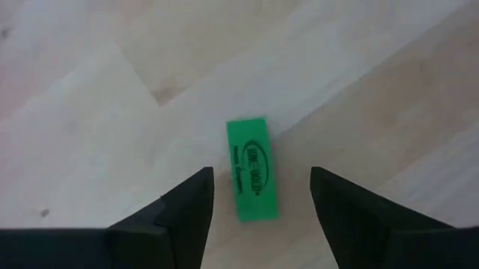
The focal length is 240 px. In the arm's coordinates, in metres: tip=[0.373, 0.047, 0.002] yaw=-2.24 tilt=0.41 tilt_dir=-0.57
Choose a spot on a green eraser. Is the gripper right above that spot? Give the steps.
Green eraser: pixel (248, 139)
Spot straight below the gripper: (263, 177)
Error right in the image ≈ -0.006 m
Error up in the image ≈ 0.018 m
Image right, in the arm's axes = (cos(yaw), sin(yaw)) = (cos(-2.24), sin(-2.24)) = (-0.620, -0.784)
Image up, in the arm's axes = (-sin(yaw), cos(yaw)) = (0.784, -0.620)
Move = error right × image right + error up × image up = -0.006 × (-0.620, -0.784) + 0.018 × (0.784, -0.620) = (0.018, -0.006) m
Target = tip + move = (0.373, 0.047) + (0.018, -0.006) = (0.391, 0.041) m
Distance to move = √(0.018² + (-0.006)²) = 0.019 m
Lined up (within 0.02 m)? 0.019 < 0.02, so yes
